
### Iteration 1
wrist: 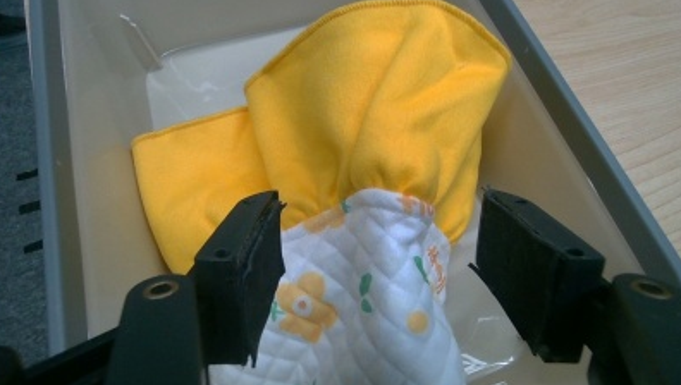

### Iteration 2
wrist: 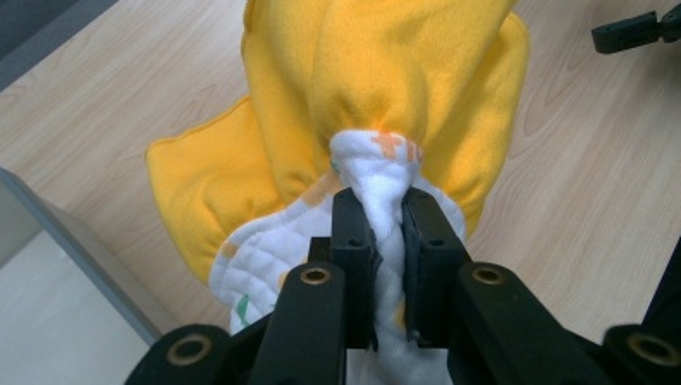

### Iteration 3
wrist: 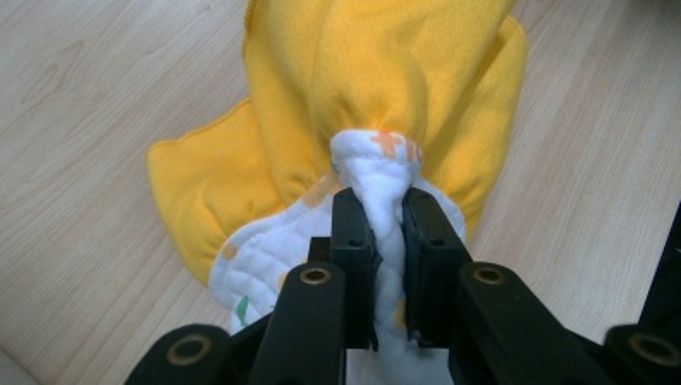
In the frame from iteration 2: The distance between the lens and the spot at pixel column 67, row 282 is 30.1 centimeters.
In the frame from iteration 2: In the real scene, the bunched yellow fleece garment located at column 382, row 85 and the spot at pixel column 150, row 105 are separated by 35.1 centimeters, point to point.
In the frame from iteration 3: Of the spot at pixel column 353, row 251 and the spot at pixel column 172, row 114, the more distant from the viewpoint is the spot at pixel column 172, row 114.
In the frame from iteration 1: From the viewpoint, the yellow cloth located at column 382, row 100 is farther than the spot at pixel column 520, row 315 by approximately 4.6 centimeters.
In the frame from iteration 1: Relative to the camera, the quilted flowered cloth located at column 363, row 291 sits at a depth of 13.1 centimeters.
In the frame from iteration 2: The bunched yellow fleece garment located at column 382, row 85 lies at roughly 8.4 centimeters from the camera.
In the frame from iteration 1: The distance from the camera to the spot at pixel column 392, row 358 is 11.8 centimeters.
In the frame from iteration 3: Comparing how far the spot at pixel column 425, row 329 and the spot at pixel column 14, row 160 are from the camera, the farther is the spot at pixel column 14, row 160.
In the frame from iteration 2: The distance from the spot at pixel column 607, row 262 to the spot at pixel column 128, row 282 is 35.0 centimeters.
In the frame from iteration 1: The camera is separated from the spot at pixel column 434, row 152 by 12.9 centimeters.
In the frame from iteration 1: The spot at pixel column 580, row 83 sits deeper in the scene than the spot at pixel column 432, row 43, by 12.6 centimeters.
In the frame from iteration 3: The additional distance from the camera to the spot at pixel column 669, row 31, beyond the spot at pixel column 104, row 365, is 5.9 centimeters.
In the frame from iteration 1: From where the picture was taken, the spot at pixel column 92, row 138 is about 15.2 centimeters away.
